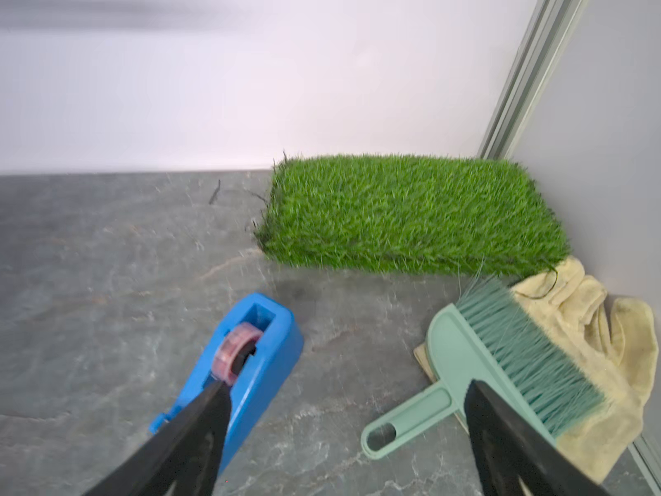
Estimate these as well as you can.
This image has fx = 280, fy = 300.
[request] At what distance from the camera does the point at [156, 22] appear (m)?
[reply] 0.334 m
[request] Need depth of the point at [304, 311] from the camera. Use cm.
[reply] 28.7 cm
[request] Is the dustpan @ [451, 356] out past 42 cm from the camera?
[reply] nope
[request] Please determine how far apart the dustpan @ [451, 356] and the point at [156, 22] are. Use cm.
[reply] 46.9 cm
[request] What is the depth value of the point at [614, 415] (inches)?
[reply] 8.3 in
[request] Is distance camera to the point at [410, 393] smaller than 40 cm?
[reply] yep
